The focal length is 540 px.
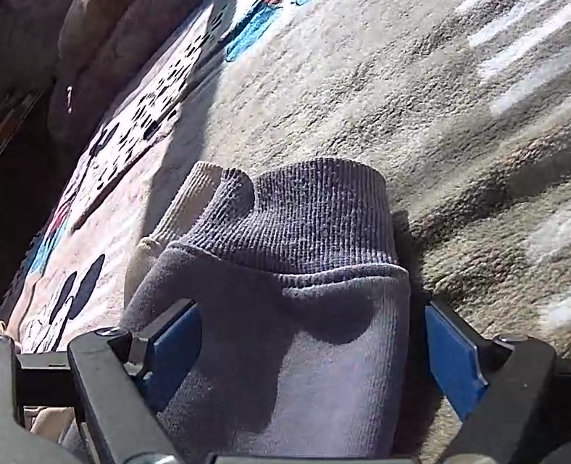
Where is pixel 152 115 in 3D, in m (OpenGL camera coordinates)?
(-0.184, 0.157, -0.716)

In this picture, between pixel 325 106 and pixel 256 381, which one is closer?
pixel 256 381

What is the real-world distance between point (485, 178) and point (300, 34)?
26.5 centimetres

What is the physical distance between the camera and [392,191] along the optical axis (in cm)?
19.6

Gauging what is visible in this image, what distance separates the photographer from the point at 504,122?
16.6cm

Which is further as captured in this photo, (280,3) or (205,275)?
(280,3)

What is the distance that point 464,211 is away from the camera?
16.0 centimetres

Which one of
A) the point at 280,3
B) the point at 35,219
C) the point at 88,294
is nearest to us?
the point at 88,294

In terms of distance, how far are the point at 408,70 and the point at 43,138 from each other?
1.755 metres

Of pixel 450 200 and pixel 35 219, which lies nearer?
pixel 450 200

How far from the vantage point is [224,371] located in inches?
5.79

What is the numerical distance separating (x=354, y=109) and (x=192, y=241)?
0.127 m

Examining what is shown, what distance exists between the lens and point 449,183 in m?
0.172

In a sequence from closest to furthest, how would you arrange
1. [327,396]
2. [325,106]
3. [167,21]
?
[327,396] → [325,106] → [167,21]

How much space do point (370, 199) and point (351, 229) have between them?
0.50 inches

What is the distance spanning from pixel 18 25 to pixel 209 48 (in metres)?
1.385

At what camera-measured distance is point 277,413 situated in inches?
5.53

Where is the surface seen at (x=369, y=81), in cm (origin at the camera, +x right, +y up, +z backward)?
(4.1, 7.3, -25.5)

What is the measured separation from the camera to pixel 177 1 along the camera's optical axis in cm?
109.4

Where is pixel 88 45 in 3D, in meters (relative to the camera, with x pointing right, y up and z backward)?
(-0.532, 0.485, -1.310)

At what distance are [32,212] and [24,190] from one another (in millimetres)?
78

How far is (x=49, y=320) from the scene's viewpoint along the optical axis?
1.788ft

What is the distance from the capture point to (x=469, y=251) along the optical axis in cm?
14.8
